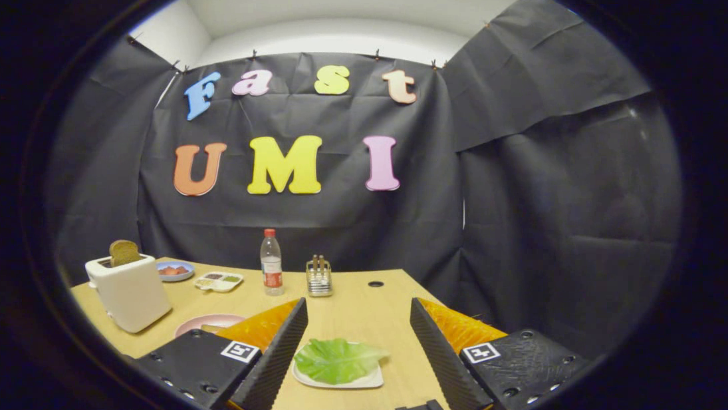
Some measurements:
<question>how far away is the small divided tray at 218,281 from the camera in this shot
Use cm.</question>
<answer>About 57.5 cm.</answer>
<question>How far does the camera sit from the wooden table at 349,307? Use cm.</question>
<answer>About 51.3 cm.</answer>
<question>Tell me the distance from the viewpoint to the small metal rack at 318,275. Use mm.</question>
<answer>About 607 mm.</answer>
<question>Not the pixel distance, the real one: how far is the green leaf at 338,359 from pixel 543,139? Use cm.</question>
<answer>About 89.8 cm.</answer>
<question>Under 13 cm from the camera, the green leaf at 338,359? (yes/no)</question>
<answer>No.</answer>
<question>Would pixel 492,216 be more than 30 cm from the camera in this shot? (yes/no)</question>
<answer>Yes.</answer>
